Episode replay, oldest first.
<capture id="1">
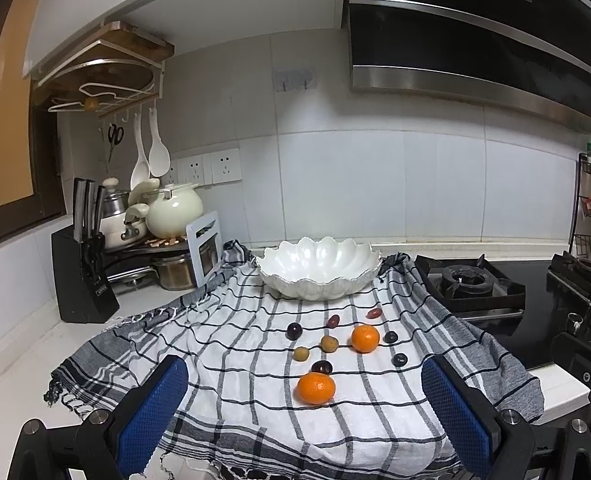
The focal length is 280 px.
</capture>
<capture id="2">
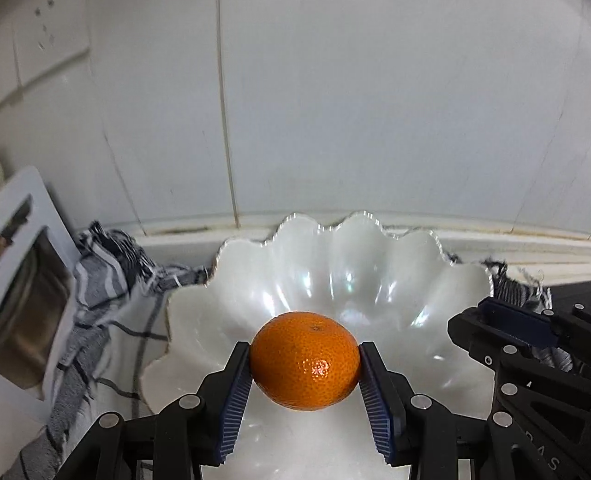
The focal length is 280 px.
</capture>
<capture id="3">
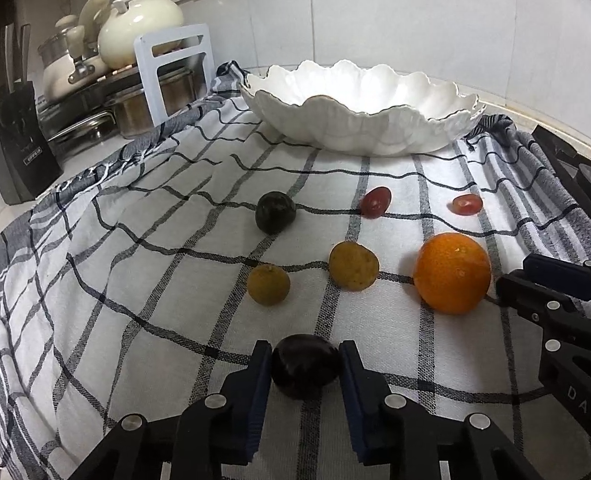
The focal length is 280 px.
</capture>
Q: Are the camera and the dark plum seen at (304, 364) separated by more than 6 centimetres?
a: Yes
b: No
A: a
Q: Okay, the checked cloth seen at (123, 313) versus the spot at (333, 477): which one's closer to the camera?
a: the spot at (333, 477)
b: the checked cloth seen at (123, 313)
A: a
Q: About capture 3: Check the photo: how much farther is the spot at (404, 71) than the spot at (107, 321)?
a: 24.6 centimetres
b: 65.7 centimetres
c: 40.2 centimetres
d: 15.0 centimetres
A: a
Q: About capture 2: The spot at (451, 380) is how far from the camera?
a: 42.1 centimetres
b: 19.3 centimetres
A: b
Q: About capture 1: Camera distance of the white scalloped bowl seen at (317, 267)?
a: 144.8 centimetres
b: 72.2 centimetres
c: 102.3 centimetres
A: b
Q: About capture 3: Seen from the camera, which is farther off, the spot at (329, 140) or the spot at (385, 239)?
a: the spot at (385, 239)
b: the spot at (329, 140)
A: b
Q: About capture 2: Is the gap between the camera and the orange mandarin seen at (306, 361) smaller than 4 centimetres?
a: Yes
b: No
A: b
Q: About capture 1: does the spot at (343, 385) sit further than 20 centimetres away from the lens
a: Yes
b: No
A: a
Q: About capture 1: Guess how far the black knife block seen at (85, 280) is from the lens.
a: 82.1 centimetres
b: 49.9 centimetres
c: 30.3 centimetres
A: b
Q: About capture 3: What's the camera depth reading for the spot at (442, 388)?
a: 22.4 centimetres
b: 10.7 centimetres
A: b
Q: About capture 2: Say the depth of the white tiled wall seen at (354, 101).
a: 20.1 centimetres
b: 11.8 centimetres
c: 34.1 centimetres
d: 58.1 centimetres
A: a
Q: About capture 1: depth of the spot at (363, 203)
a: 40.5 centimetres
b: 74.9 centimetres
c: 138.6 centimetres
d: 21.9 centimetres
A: b
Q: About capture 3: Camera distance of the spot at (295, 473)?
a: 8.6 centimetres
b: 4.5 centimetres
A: a
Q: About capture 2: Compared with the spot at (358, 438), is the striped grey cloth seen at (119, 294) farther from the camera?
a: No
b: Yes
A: b
